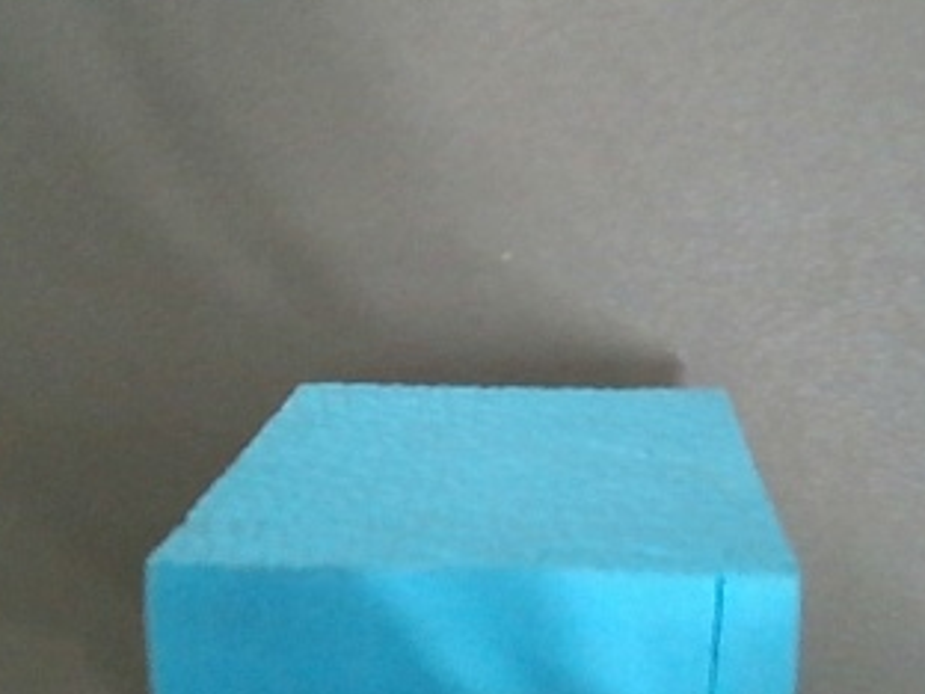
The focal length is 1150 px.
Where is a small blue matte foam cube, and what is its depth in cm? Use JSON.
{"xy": [475, 627], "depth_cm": 10.5}
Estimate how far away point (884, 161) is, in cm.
16.2
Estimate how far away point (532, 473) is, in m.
0.13
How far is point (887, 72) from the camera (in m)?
0.16
